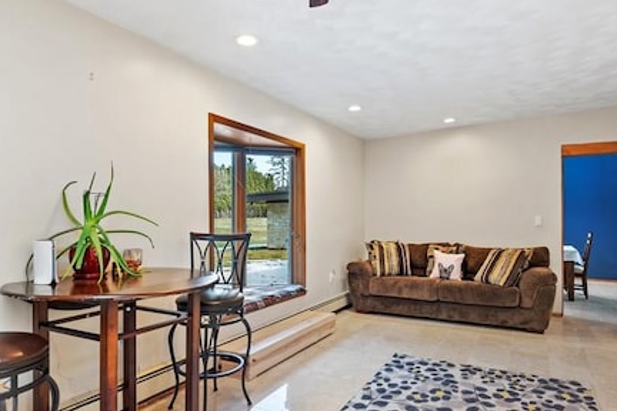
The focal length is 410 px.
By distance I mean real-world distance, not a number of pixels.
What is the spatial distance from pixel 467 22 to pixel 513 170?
3207mm

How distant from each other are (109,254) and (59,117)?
825mm

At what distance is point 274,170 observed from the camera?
4854 mm

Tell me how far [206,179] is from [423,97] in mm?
2384

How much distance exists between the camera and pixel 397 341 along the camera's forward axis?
405cm

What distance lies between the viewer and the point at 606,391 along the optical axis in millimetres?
2811

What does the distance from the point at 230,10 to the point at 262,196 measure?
2444mm

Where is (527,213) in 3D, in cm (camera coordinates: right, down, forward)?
(281, 11, 523)

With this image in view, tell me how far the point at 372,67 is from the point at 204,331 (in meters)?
2.50

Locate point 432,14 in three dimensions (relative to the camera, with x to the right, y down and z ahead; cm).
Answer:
(76, -117, 258)

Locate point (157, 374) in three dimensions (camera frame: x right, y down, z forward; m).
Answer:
(-1.05, 1.19, 2.85)

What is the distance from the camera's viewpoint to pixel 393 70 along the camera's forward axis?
353 centimetres

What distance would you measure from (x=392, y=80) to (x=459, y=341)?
8.59 feet

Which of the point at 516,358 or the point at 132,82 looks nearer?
the point at 132,82

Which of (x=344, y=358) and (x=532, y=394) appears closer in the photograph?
(x=532, y=394)

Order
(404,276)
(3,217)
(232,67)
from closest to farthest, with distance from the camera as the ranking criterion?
1. (3,217)
2. (232,67)
3. (404,276)

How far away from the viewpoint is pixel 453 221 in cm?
570

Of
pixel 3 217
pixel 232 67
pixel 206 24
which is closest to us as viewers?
pixel 3 217

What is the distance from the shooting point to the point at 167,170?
3.03 metres

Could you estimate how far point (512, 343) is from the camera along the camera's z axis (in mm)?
3994

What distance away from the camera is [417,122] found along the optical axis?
529 centimetres

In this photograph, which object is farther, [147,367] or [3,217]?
[147,367]

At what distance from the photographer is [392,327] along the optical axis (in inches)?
181
